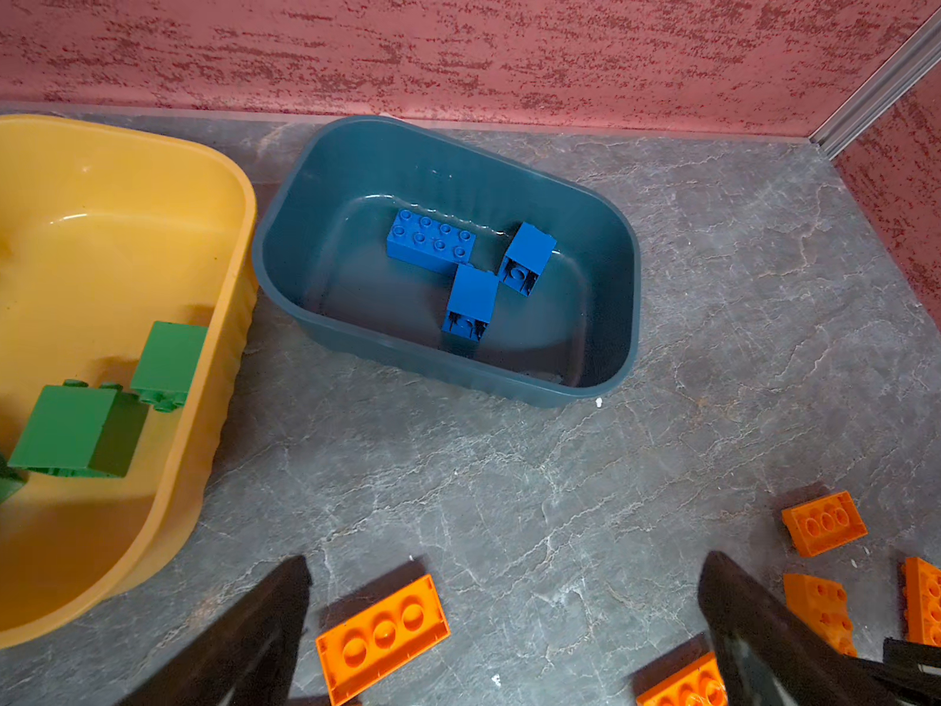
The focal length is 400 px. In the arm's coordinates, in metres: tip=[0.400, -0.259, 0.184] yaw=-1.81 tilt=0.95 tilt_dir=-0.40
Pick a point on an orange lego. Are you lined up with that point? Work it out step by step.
Orange lego: at (385, 636)
Spot straight below the gripper: (437, 571)
Error right in the picture ~ -0.027 m
Error up in the picture ~ -0.029 m
Picture right, in the arm's axes = (cos(yaw), sin(yaw)) = (cos(-1.81), sin(-1.81)) = (-0.237, -0.972)
Picture up, in the arm's axes = (-sin(yaw), cos(yaw)) = (0.972, -0.237)
Move = error right * picture right + error up * picture up = -0.027 * (-0.237, -0.972) + (-0.029) * (0.972, -0.237) = (-0.022, 0.033) m
Goal = tip + move = (0.400, -0.259) + (-0.022, 0.033) = (0.378, -0.226) m
Distance to move = sqrt((-0.022)**2 + 0.033**2) = 0.040 m
Lined up (within 0.02 m)? 0.040 >= 0.02, so no
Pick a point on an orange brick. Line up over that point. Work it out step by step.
Orange brick: at (930, 586)
Spot straight below the gripper: (437, 571)
Error right in the picture ~ 0.382 m
Error up in the picture ~ -0.014 m
Picture right, in the arm's axes = (cos(yaw), sin(yaw)) = (cos(-1.81), sin(-1.81)) = (-0.237, -0.972)
Picture up, in the arm's axes = (-sin(yaw), cos(yaw)) = (0.972, -0.237)
Move = error right * picture right + error up * picture up = 0.382 * (-0.237, -0.972) + (-0.014) * (0.972, -0.237) = (-0.104, -0.368) m
Goal = tip + move = (0.400, -0.259) + (-0.104, -0.368) = (0.296, -0.627) m
Distance to move = sqrt((-0.104)**2 + (-0.368)**2) = 0.382 m
Already lined up (within 0.02 m)? 0.382 >= 0.02, so no
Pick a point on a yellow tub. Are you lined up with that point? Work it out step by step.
Yellow tub: at (99, 224)
Spot straight below the gripper: (437, 571)
Error right in the picture ~ -0.244 m
Error up in the picture ~ 0.199 m
Picture right, in the arm's axes = (cos(yaw), sin(yaw)) = (cos(-1.81), sin(-1.81)) = (-0.237, -0.972)
Picture up, in the arm's axes = (-sin(yaw), cos(yaw)) = (0.972, -0.237)
Move = error right * picture right + error up * picture up = -0.244 * (-0.237, -0.972) + 0.199 * (0.972, -0.237) = (0.251, 0.190) m
Goal = tip + move = (0.400, -0.259) + (0.251, 0.190) = (0.651, -0.069) m
Distance to move = sqrt(0.251**2 + 0.190**2) = 0.315 m
Lined up (within 0.02 m)? 0.315 >= 0.02, so no
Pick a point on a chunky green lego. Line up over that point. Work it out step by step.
Chunky green lego: at (169, 359)
Spot straight below the gripper: (437, 571)
Error right in the picture ~ -0.158 m
Error up in the picture ~ 0.100 m
Picture right, in the arm's axes = (cos(yaw), sin(yaw)) = (cos(-1.81), sin(-1.81)) = (-0.237, -0.972)
Picture up, in the arm's axes = (-sin(yaw), cos(yaw)) = (0.972, -0.237)
Move = error right * picture right + error up * picture up = -0.158 * (-0.237, -0.972) + 0.100 * (0.972, -0.237) = (0.135, 0.130) m
Goal = tip + move = (0.400, -0.259) + (0.135, 0.130) = (0.535, -0.129) m
Distance to move = sqrt(0.135**2 + 0.130**2) = 0.187 m
Already lined up (within 0.02 m)? 0.187 >= 0.02, so no
